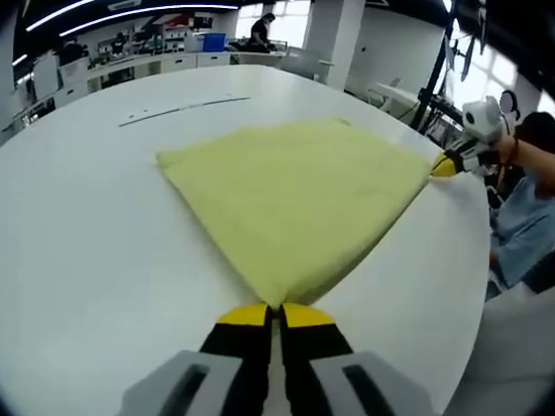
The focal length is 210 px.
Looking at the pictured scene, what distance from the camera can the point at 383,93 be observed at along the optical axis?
5.685 ft

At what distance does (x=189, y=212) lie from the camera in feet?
0.571

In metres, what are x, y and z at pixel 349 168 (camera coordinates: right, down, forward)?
(0.090, -0.049, 0.252)

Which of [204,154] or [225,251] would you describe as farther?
[204,154]

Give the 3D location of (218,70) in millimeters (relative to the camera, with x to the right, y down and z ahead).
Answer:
(-245, -587, 739)

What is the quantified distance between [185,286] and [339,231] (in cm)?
12.8

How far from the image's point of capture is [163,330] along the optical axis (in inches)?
4.01

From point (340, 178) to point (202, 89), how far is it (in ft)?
1.502

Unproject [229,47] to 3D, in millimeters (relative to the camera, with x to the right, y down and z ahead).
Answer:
(-536, -1846, 1891)

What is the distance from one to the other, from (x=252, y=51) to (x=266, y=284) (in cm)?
281.4

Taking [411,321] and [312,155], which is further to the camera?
[312,155]

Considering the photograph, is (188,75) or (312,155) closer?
(312,155)

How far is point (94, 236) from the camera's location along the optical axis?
0.136 m

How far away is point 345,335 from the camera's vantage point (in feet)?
0.384

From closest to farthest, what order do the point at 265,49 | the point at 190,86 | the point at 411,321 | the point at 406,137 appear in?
the point at 411,321 → the point at 406,137 → the point at 190,86 → the point at 265,49

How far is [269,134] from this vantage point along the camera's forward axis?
11.42 inches

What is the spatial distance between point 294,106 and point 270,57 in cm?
261.8

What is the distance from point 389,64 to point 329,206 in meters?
5.026

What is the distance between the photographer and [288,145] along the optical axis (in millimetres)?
272

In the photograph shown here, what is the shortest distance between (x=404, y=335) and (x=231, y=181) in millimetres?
201

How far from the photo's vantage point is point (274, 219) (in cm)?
17.2

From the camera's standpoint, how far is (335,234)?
17.0cm

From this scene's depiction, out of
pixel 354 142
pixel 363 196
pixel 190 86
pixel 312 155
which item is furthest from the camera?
pixel 190 86
